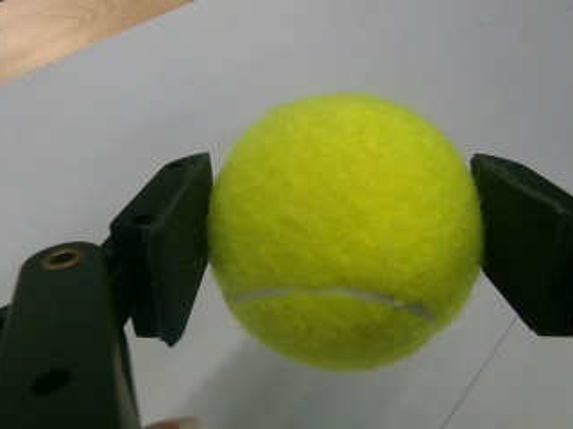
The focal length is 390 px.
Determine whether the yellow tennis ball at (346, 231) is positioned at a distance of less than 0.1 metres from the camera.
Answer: yep
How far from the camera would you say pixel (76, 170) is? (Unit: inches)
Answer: That's 8.6 inches.
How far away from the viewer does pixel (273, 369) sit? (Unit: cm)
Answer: About 17.6 centimetres from the camera.
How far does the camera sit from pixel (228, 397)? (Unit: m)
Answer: Roughly 0.169 metres from the viewpoint.
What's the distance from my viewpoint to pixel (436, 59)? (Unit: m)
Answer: Depth: 0.286 metres.
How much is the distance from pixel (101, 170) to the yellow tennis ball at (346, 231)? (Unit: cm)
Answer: That's roughly 18.8 centimetres.
